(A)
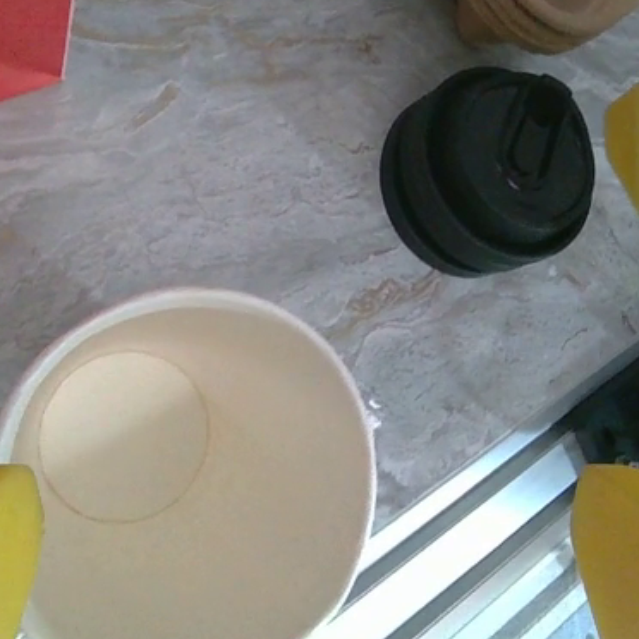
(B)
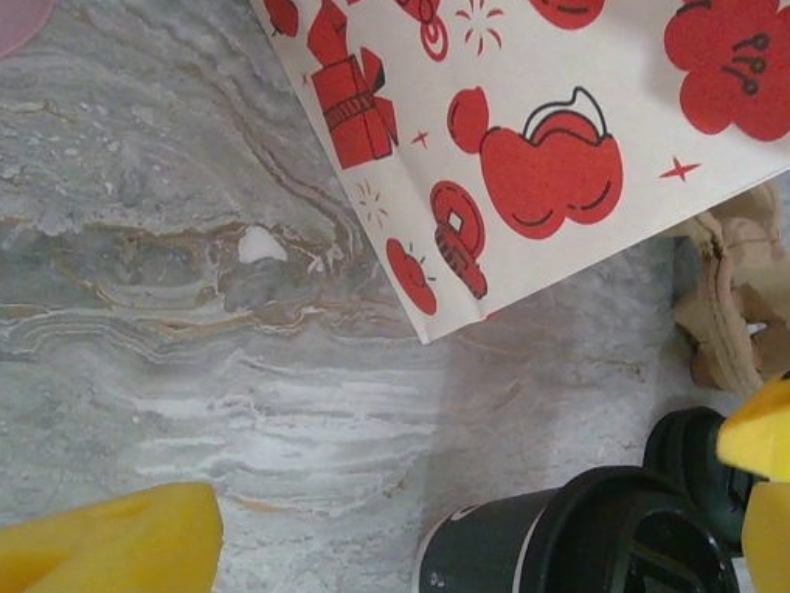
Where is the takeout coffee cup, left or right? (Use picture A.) left
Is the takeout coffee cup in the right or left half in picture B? right
